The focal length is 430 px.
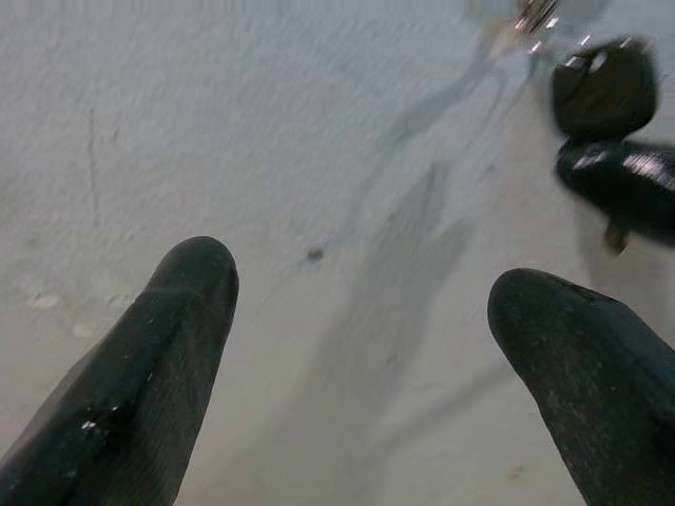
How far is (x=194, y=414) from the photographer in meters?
0.076

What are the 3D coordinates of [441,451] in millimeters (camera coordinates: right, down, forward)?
(70, 134, 285)

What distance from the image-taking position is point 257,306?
0.748ft

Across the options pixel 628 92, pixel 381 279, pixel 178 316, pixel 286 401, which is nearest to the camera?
pixel 178 316

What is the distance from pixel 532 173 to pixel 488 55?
5.6cm

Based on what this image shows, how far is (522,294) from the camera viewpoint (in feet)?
0.302

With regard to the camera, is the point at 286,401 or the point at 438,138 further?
the point at 286,401

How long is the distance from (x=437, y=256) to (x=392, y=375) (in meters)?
0.083

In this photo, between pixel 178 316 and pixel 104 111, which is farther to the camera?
pixel 104 111

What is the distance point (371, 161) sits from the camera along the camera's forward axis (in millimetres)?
191

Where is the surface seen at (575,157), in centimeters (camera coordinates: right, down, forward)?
(9.3, -3.7, 16.4)

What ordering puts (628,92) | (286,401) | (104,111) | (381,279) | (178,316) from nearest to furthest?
(178,316) → (628,92) → (104,111) → (381,279) → (286,401)

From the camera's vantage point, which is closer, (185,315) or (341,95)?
(185,315)

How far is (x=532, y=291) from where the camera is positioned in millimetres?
89

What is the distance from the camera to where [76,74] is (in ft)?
0.561

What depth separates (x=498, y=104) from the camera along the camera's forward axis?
177 millimetres

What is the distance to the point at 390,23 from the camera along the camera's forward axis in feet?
0.539

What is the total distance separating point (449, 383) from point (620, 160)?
15.8 centimetres

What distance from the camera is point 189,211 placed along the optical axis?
20.1 cm

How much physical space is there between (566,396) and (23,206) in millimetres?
230

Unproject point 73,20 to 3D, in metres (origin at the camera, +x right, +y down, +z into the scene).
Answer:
(-0.100, -0.089, 0.162)

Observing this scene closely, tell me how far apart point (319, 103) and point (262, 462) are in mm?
235

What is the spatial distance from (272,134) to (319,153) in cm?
2.2
